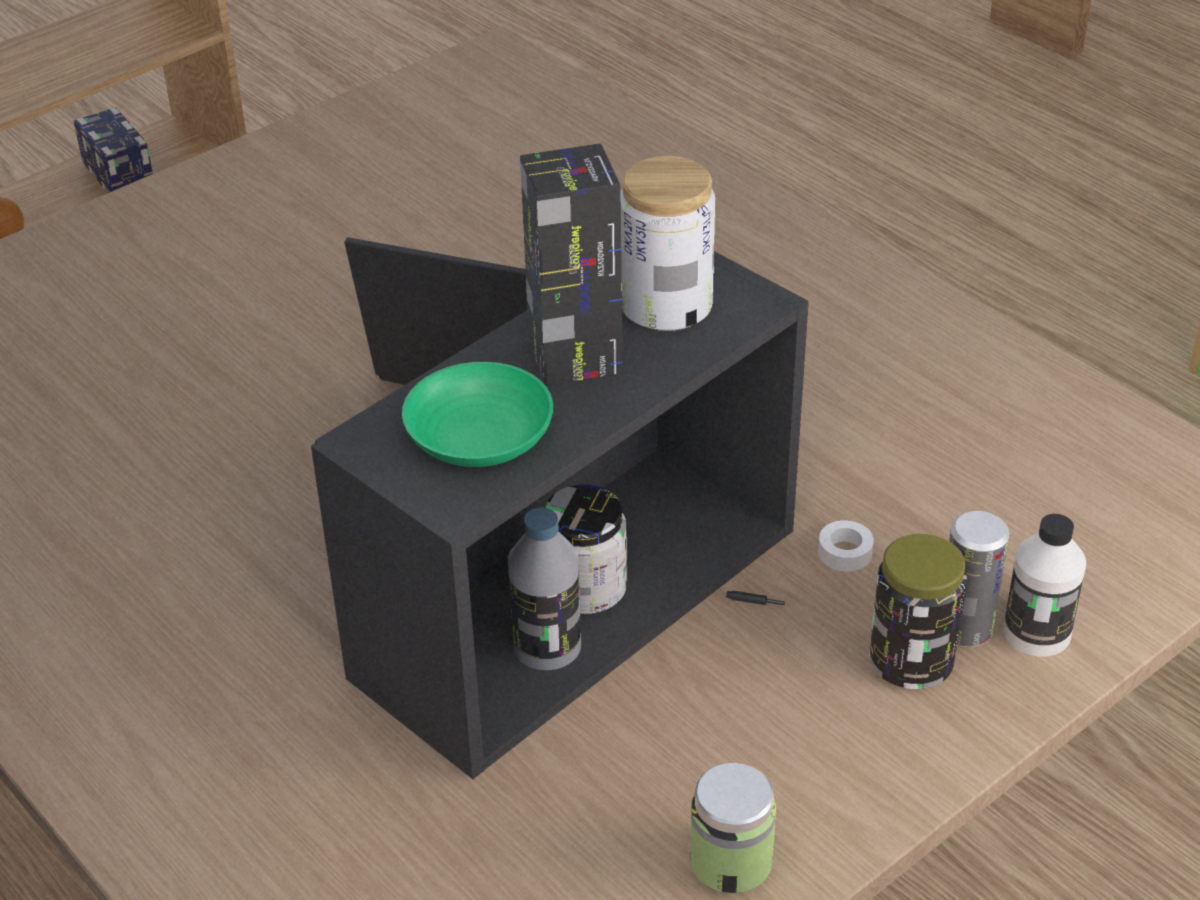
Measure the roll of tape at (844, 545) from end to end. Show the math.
Physical span ≈ 5.2 cm
Edge pixels: (819, 544), (872, 548)
Span in the image = sqrt((872 - 819)^2 + (548 - 544)^2) = 53 px
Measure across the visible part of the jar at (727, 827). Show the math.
Physical span ≈ 6.8 cm
Edge pixels: (691, 826), (774, 829)
Span in the image = sqrt((774 - 691)^2 + (829 - 826)^2) = 83 px
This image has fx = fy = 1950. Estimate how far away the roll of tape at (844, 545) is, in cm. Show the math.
Depth = focal length * physical span / span in the image = 1950 * 5.2 / 53 = 191.3 cm
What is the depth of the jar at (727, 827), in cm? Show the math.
Depth = focal length * physical span / span in the image = 1950 * 6.8 / 83 = 159.8 cm
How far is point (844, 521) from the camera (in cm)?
195.4
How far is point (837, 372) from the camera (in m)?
2.164
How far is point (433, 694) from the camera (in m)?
1.707
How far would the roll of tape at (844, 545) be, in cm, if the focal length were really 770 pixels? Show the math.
Depth = focal length * physical span / span in the image = 770 * 5.2 / 53 = 75.5 cm
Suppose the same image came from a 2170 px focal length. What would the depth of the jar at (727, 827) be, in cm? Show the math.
Depth = focal length * physical span / span in the image = 2170 * 6.8 / 83 = 177.8 cm
